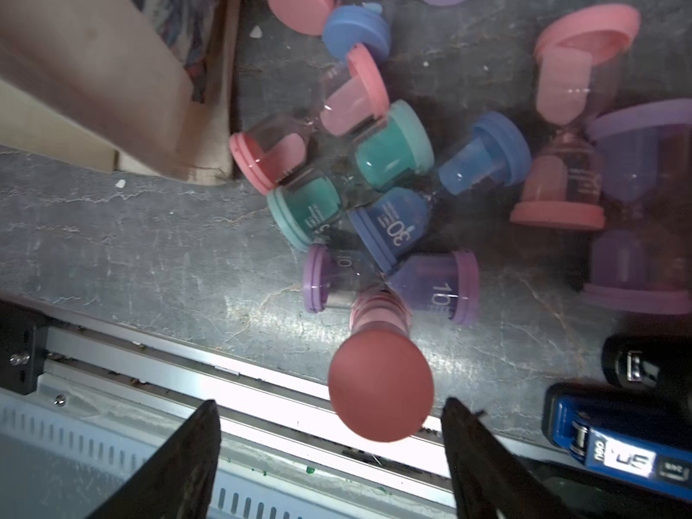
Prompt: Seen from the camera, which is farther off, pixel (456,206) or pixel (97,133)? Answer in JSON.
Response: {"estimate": "pixel (456,206)"}

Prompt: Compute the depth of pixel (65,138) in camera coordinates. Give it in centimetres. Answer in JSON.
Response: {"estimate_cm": 17.5}

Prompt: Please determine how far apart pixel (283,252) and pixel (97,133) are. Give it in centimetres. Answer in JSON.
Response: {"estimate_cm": 12.6}

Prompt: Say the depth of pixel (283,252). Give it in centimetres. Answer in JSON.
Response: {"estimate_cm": 22.0}

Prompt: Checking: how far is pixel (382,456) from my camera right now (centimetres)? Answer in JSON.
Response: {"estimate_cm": 22.2}

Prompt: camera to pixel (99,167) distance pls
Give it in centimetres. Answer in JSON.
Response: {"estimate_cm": 20.7}

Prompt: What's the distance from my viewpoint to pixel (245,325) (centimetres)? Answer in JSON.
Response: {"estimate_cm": 22.8}

